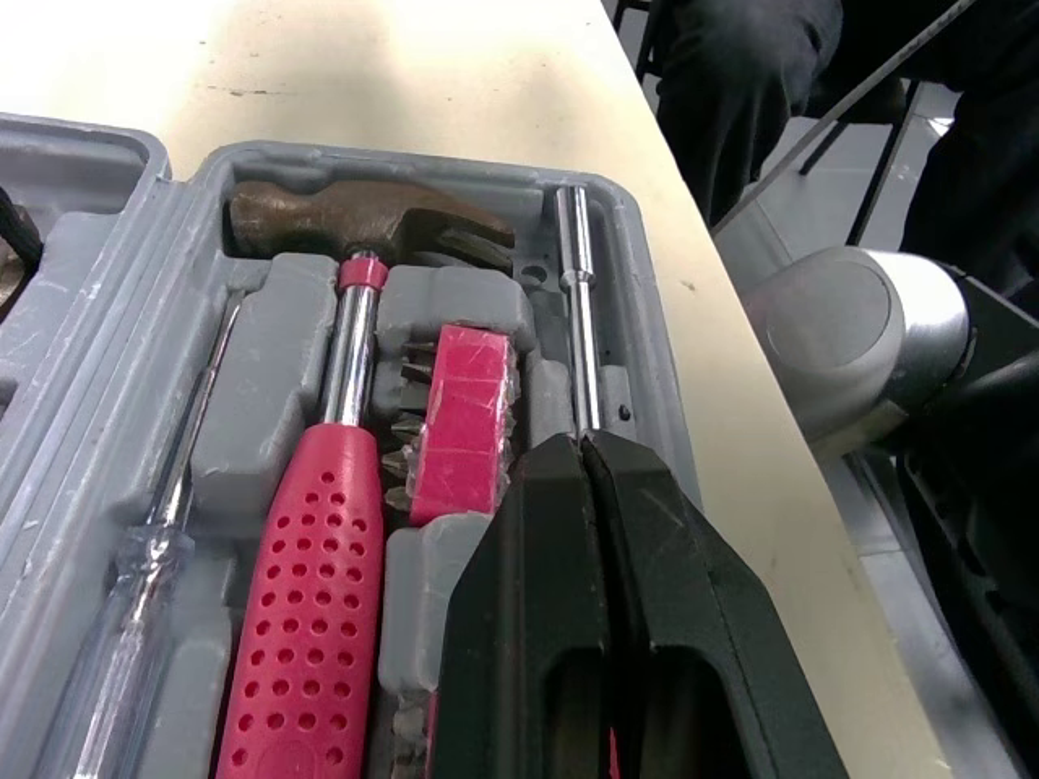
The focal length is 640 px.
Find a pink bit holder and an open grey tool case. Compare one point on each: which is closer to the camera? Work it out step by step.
Pink bit holder: at (463, 414), depth ≈ 13.3 cm
Open grey tool case: at (81, 154), depth ≈ 16.4 cm
Comparison: 13.3 < 16.4
Closer: pink bit holder
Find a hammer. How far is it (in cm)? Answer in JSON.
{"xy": [333, 489], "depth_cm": 11.8}
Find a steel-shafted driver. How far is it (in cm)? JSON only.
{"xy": [580, 325], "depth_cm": 15.3}
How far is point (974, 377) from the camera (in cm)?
26.2
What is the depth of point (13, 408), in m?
0.120
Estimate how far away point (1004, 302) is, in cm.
27.2
